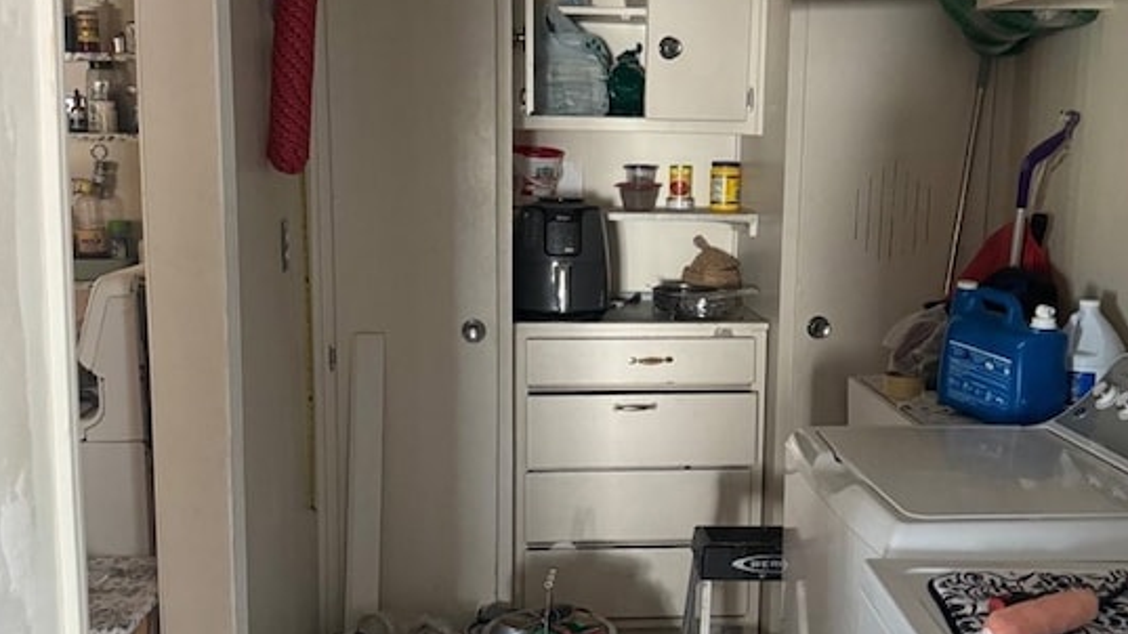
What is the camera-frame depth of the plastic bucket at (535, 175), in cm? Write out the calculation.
Edges: (533, 144), (533, 200)
Physical span parallel to the image plane ~ 15.2 cm
Span in the image = 200 - 144 = 56 px
Focal length ~ 1160 px
Depth = focal length * physical span / span in the image = 1160 * 15.2 / 56 = 314.9 cm
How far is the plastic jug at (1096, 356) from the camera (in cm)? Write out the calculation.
Edges: (1083, 297), (1088, 395)
Physical span parallel to the image plane ~ 16.7 cm
Span in the image = sqrt((1088 - 1083)**2 + (395 - 297)**2) = 98 px
Depth = focal length * physical span / span in the image = 1160 * 16.7 / 98 = 197.7 cm
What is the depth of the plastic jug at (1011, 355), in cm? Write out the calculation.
Edges: (1000, 288), (1000, 424)
Physical span parallel to the image plane ~ 23.2 cm
Span in the image = 424 - 288 = 136 px
Depth = focal length * physical span / span in the image = 1160 * 23.2 / 136 = 197.9 cm
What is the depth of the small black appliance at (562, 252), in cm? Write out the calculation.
Edges: (562, 197), (562, 320)
Physical span parallel to the image plane ~ 30.5 cm
Span in the image = 320 - 197 = 123 px
Depth = focal length * physical span / span in the image = 1160 * 30.5 / 123 = 287.6 cm
